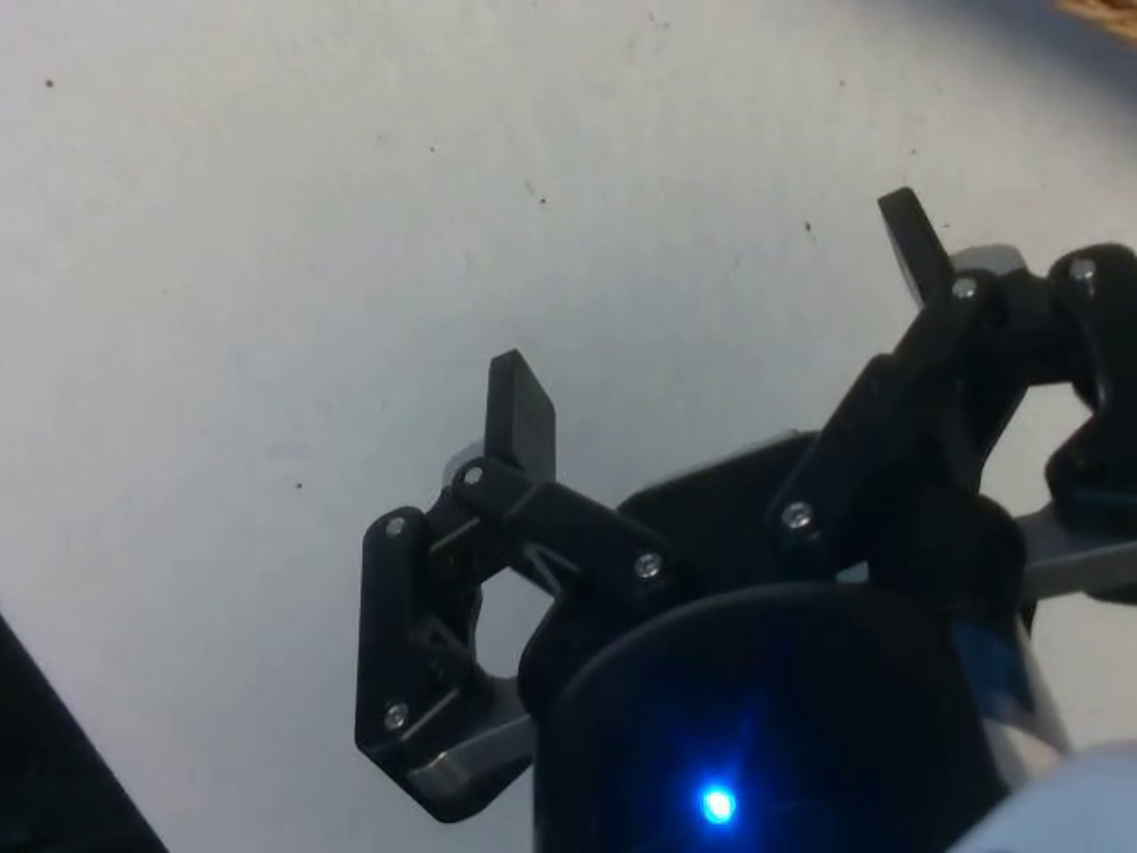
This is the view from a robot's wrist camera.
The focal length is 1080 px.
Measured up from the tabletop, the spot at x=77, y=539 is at 0 mm.
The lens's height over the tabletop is 392 mm.
